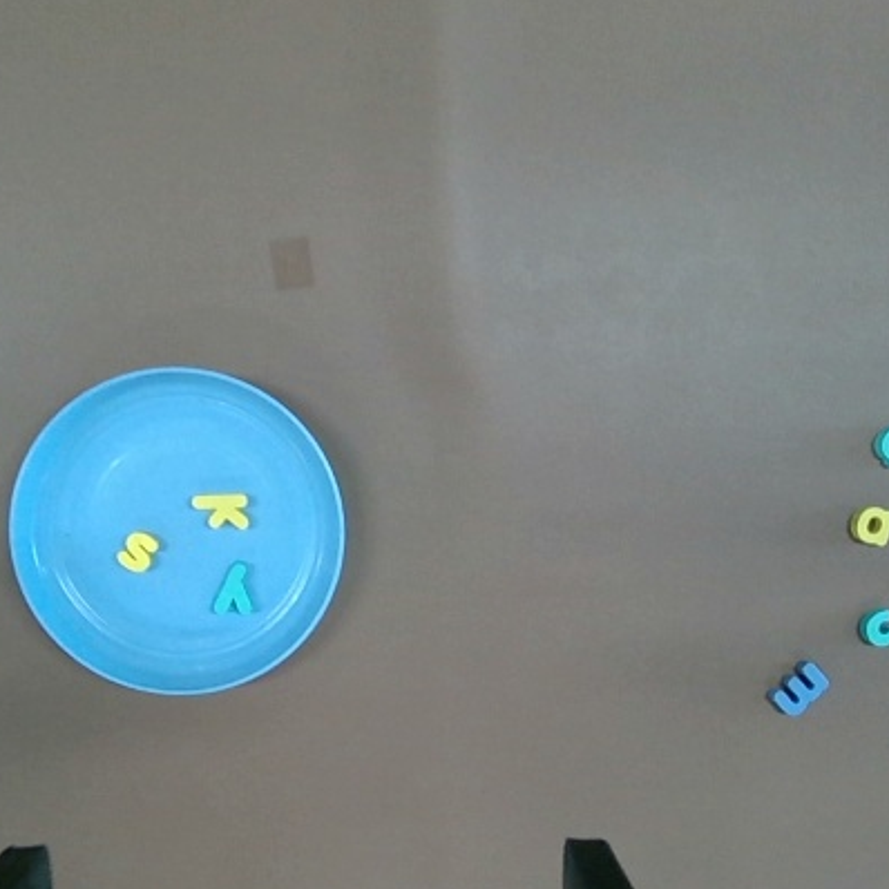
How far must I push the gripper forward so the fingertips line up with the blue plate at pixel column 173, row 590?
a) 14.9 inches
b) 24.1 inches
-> a
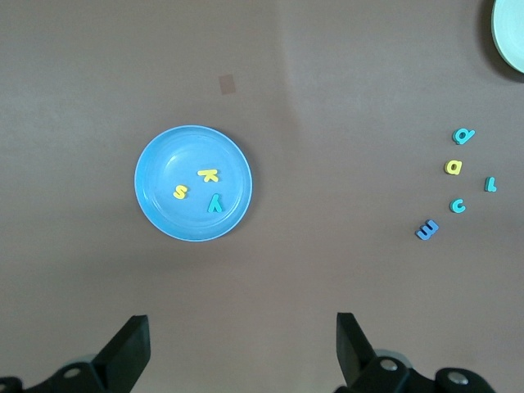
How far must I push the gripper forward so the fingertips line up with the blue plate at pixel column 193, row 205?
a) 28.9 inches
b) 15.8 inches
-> b
